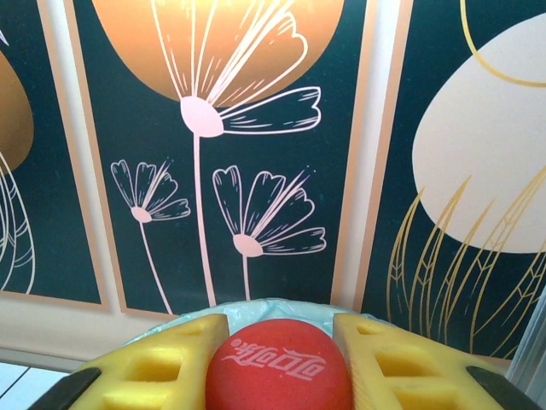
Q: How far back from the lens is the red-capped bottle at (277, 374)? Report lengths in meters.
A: roughly 0.07m
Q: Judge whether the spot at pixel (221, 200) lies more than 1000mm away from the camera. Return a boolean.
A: false
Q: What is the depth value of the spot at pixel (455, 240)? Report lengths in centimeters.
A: roughly 40cm
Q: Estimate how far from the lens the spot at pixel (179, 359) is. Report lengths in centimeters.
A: roughly 7cm
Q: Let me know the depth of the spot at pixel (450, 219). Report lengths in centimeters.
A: roughly 39cm
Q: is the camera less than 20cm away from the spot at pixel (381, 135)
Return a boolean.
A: false
